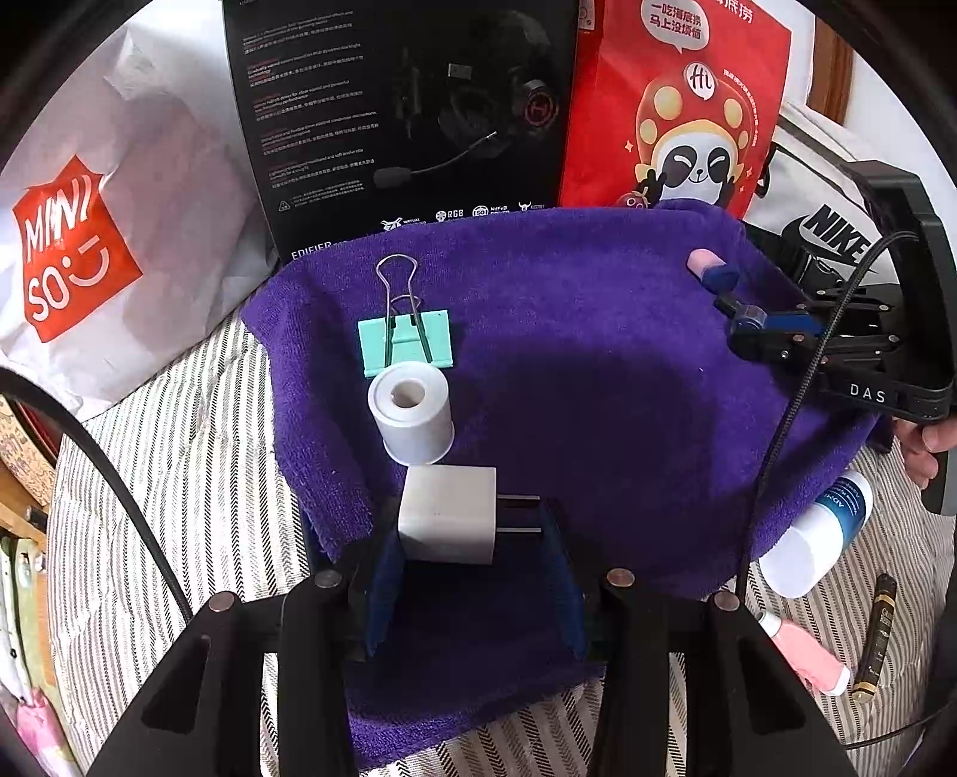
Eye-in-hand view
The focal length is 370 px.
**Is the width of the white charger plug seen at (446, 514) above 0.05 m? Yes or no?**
No.

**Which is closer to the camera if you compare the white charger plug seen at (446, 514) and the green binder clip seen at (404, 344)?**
Of the white charger plug seen at (446, 514) and the green binder clip seen at (404, 344), the one in front from the camera's view is the white charger plug.

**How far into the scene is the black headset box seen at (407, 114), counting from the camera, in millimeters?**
From the viewpoint of this photo, the black headset box seen at (407, 114) is 160 mm away.

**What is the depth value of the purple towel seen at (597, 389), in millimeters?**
The purple towel seen at (597, 389) sits 164 mm from the camera.

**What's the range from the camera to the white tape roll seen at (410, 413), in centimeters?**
The distance between the lens and the white tape roll seen at (410, 413) is 12.1 cm.

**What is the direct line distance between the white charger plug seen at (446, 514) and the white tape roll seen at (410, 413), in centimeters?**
The real-world distance between the white charger plug seen at (446, 514) and the white tape roll seen at (410, 413) is approximately 3.7 cm.

